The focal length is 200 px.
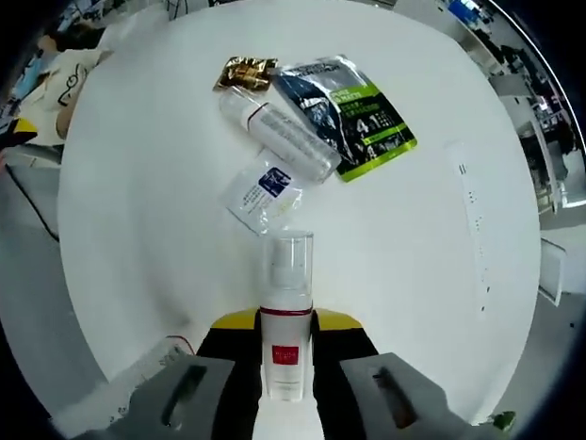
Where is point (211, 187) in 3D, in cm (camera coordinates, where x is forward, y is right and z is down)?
(16.8, -7.3, -2.9)

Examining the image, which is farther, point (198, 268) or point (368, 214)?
point (368, 214)

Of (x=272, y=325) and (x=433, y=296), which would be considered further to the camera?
(x=433, y=296)

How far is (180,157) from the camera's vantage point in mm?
168

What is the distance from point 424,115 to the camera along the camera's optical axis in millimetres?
206

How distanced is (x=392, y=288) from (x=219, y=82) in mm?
294

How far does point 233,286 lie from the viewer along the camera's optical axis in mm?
161

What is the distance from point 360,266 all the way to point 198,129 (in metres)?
0.21

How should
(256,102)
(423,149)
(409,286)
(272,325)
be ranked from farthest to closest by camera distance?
1. (423,149)
2. (409,286)
3. (256,102)
4. (272,325)

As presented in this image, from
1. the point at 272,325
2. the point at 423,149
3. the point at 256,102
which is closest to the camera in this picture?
the point at 272,325

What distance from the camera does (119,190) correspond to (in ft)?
0.51

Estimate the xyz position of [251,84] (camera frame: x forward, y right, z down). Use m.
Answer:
(0.183, -0.046, -0.152)

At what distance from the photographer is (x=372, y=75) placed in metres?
0.20

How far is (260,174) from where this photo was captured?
173 millimetres

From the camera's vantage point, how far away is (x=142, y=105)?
16.9 cm

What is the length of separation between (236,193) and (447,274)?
256mm

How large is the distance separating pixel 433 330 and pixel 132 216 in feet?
1.22

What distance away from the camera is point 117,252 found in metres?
0.15

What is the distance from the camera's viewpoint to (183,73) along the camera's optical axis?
17.9cm

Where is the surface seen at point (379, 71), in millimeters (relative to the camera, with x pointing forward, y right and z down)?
(206, 125, -213)

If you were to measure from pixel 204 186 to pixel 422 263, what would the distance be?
23.6 cm

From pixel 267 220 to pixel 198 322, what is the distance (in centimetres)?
11.7

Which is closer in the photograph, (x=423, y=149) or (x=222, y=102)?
(x=222, y=102)
